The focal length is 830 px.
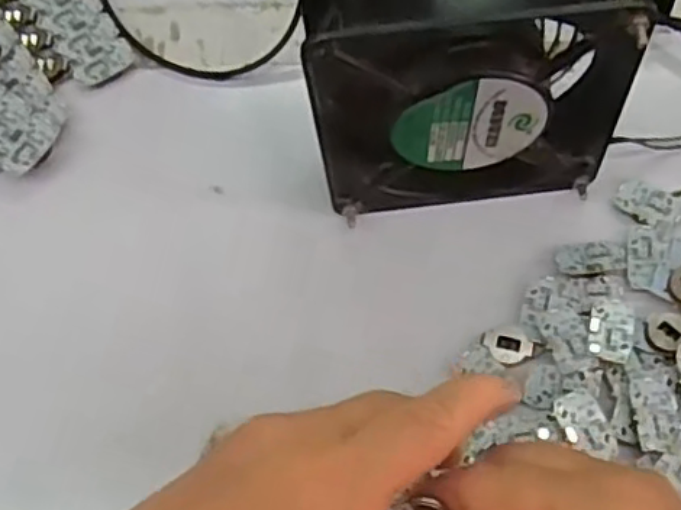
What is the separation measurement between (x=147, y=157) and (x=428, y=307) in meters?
0.150

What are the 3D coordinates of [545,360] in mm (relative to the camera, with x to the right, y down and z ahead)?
(85, 44, 337)

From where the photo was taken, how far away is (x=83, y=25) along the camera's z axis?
1.425ft

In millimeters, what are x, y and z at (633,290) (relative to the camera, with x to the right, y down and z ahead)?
(127, 15, 350)

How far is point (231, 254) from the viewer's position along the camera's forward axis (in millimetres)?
391

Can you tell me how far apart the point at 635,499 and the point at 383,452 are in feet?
0.226

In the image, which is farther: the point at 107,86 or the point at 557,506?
the point at 107,86

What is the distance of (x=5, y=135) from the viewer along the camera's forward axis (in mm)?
402

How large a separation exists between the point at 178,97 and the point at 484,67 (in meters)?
0.171

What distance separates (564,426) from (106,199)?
0.758 feet

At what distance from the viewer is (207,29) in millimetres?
439

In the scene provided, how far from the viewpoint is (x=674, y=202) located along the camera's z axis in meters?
0.365

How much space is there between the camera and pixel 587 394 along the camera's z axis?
32.5cm

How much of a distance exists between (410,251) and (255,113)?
0.101 metres

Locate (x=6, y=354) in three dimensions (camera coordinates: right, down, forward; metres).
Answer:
(-0.145, 0.044, 0.372)

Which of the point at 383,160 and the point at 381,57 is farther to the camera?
the point at 383,160

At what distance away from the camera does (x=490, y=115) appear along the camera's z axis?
1.052 ft

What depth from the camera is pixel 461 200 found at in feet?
1.223

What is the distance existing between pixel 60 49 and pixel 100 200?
8.6 cm

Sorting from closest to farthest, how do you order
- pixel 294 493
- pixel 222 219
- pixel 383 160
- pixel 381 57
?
pixel 294 493 < pixel 381 57 < pixel 383 160 < pixel 222 219

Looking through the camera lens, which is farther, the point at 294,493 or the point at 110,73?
the point at 110,73

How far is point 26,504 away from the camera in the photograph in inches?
13.85

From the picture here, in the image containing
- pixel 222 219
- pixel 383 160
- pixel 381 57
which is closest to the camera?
pixel 381 57
